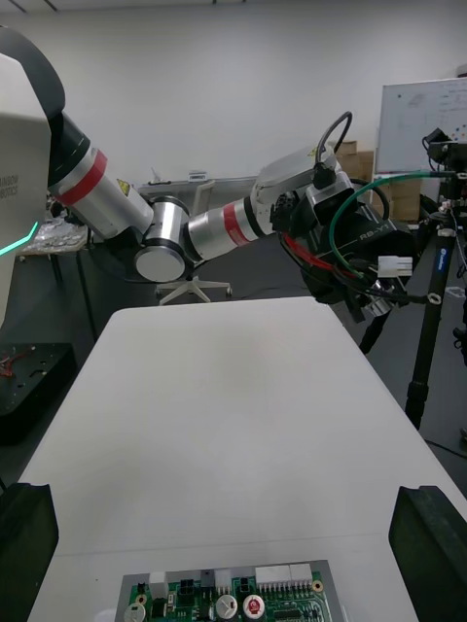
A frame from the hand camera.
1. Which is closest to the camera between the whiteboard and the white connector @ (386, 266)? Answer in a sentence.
I'd say the white connector.
